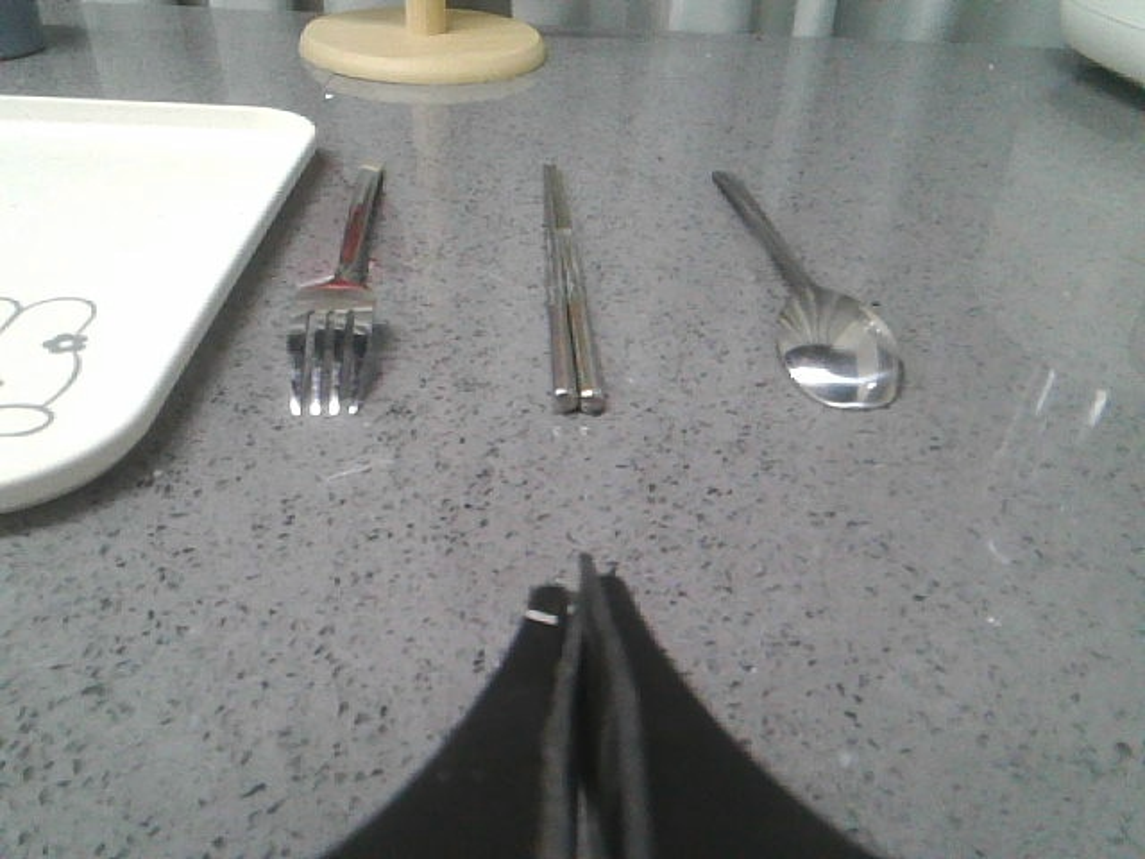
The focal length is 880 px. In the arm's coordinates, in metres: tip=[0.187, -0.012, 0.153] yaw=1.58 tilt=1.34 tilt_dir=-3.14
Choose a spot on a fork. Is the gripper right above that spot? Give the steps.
Fork: at (331, 317)
Where the gripper would land: (590, 848)
Gap right in the image ≈ -0.070 m
Gap up in the image ≈ 0.145 m
Image right, in the arm's axes = (cos(yaw), sin(yaw)) = (cos(1.58), sin(1.58)) = (-0.009, 1.000)
Image up, in the arm's axes = (-sin(yaw), cos(yaw)) = (-1.000, -0.009)
Move = gap right × image right + gap up × image up = -0.070 × (-0.009, 1.000) + 0.145 × (-1.000, -0.009) = (-0.144, -0.071) m
New position = tip + move = (0.187, -0.012) + (-0.144, -0.071) = (0.043, -0.083) m
Distance to move = √((-0.144)² + (-0.071)²) = 0.161 m
Lined up (within 0.02 m)? 0.161 ≥ 0.02, so no
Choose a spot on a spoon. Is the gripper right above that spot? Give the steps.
Spoon: at (836, 348)
Where the gripper would land: (590, 848)
Gap right in the image ≈ 0.079 m
Gap up in the image ≈ 0.158 m
Image right, in the arm's axes = (cos(yaw), sin(yaw)) = (cos(1.58), sin(1.58)) = (-0.009, 1.000)
Image up, in the arm's axes = (-sin(yaw), cos(yaw)) = (-1.000, -0.009)
Move = gap right × image right + gap up × image up = 0.079 × (-0.009, 1.000) + 0.158 × (-1.000, -0.009) = (-0.159, 0.078) m
New position = tip + move = (0.187, -0.012) + (-0.159, 0.078) = (0.028, 0.066) m
Distance to move = √((-0.159)² + 0.078²) = 0.177 m
Lined up (within 0.02 m)? 0.177 ≥ 0.02, so no
